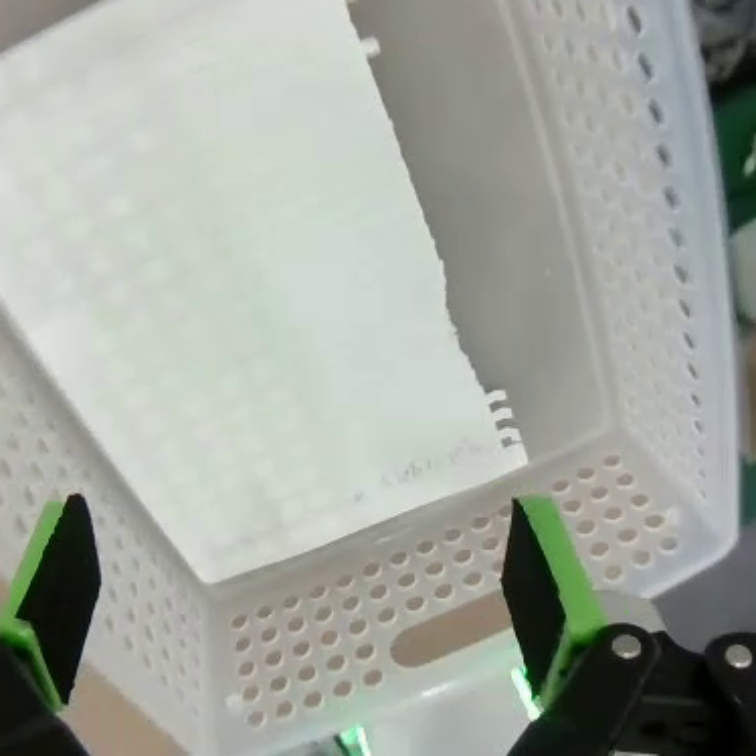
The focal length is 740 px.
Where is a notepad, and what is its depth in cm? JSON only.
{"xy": [170, 184], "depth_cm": 21.2}
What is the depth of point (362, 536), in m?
0.29
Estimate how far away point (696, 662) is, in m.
0.09
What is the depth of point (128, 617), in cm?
22.8
